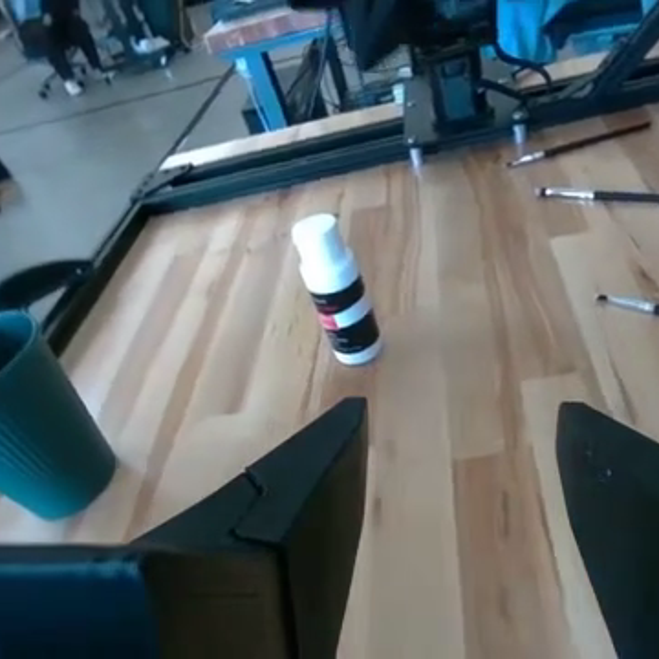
The black-and-white small bottle, left of the hand or right of it?
Answer:
Left.
Teleop check — nudging the hand 10 cm forward, would it still be short of the black-and-white small bottle? Answer yes or no.
Answer:
Yes.
